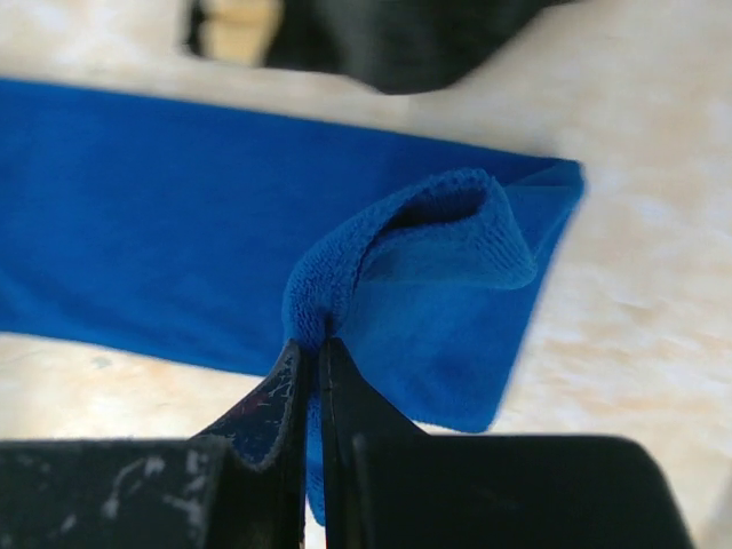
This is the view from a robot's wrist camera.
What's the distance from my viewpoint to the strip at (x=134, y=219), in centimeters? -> 27.7 centimeters, roughly.
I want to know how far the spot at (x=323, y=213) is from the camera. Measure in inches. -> Around 10.9 inches.
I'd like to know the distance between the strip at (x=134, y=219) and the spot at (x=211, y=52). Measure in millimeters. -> About 102 millimeters, straight-line.
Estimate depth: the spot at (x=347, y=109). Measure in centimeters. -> I'd estimate 26.8 centimeters.
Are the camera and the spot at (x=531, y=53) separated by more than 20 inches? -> no
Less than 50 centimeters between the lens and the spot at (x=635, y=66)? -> yes
